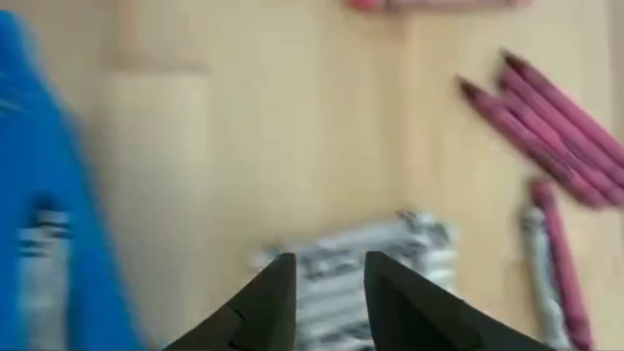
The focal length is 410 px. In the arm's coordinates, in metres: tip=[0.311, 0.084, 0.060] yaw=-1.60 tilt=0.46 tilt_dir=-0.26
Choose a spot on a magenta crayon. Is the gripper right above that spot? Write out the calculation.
Magenta crayon: at (539, 81)
Going straight down, the gripper lands at: (305, 253)
Offset right in the picture ≈ 0.114 m
Offset up in the picture ≈ 0.081 m
Picture right, in the arm's axes = (cos(yaw), sin(yaw)) = (cos(-1.60), sin(-1.60)) = (-0.029, -1.000)
Picture up, in the arm's axes = (-sin(yaw), cos(yaw)) = (1.000, -0.029)
Move = offset right × picture right + offset up × picture up = 0.114 × (-0.029, -1.000) + 0.081 × (1.000, -0.029) = (0.078, -0.116) m
Target = tip + move = (0.311, 0.084) + (0.078, -0.116) = (0.389, -0.032) m
Length of the move = √(0.078² + (-0.116)²) = 0.140 m
Lined up (within 0.02 m)? 0.140 ≥ 0.02, so no
